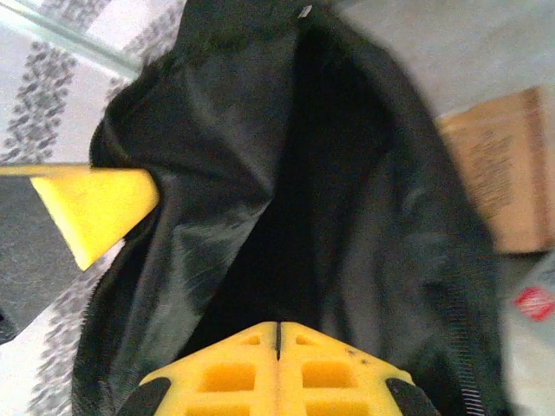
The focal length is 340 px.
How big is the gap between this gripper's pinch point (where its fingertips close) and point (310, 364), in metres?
0.024

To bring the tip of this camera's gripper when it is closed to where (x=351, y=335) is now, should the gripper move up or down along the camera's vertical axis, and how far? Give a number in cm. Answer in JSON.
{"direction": "down", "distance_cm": 6.0}

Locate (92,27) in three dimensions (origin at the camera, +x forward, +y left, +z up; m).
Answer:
(0.591, 0.325, 0.324)

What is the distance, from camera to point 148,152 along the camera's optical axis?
5.69 inches

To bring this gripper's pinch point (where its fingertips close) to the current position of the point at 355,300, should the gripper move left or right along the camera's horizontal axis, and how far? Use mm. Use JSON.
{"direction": "right", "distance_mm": 60}

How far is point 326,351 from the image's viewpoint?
7.3 cm

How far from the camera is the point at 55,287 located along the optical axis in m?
0.116

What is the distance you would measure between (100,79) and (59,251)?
2.215 feet

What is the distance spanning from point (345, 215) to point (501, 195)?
11.3cm

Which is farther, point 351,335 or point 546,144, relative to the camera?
point 351,335

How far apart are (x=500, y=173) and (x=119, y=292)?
0.791 ft

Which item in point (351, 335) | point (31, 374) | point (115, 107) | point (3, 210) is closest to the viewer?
point (3, 210)

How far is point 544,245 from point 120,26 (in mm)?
661

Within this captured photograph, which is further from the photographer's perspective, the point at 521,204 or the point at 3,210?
the point at 521,204

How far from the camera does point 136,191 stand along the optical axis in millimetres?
130

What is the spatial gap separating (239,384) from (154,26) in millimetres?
632

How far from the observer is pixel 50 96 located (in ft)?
1.997

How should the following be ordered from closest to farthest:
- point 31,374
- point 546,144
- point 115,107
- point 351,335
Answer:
1. point 115,107
2. point 546,144
3. point 351,335
4. point 31,374

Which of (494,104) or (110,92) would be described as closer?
(494,104)

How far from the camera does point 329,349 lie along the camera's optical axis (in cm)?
7.4

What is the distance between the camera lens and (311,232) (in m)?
0.301

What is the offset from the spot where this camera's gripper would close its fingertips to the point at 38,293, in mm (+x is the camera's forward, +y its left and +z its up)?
(22, 83, 7)

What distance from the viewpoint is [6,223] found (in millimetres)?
108

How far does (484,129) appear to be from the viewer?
0.238 meters

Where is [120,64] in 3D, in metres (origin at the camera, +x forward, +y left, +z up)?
(0.671, 0.311, 0.292)

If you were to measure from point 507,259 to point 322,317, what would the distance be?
0.141 meters

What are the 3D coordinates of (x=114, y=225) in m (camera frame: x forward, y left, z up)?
(0.123, 0.059, -0.005)
